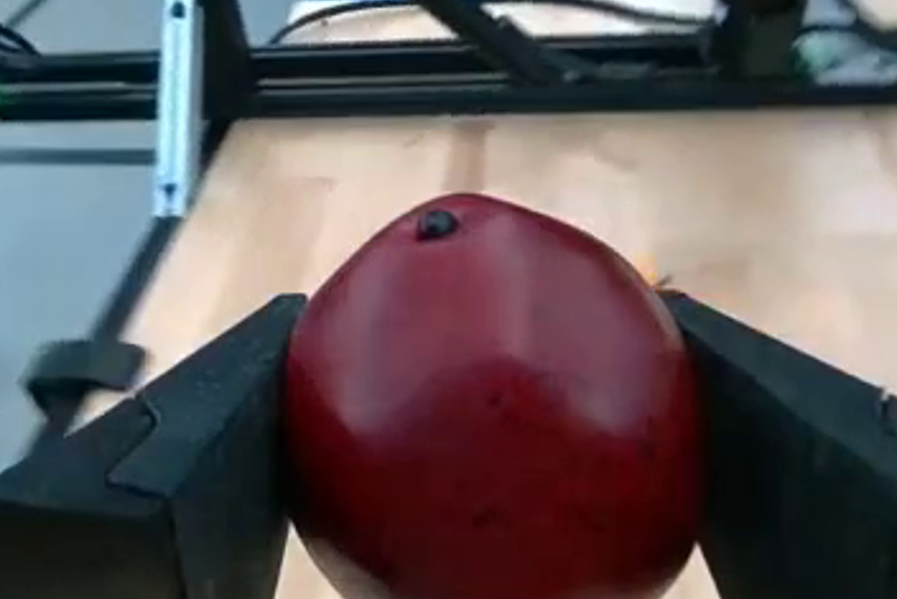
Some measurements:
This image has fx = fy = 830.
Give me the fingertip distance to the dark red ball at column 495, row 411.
1.4 inches
